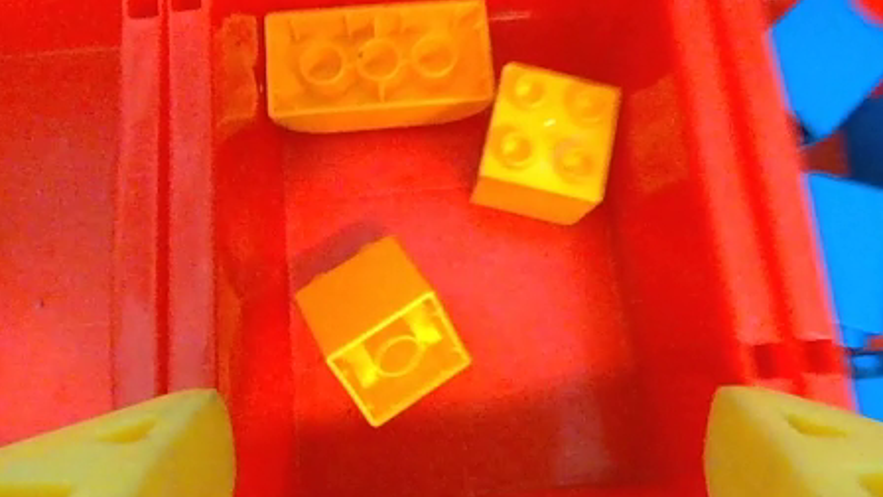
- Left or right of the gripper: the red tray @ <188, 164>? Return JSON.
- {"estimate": "left"}
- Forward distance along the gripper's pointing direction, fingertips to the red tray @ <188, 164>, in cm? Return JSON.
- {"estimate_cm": 7.2}
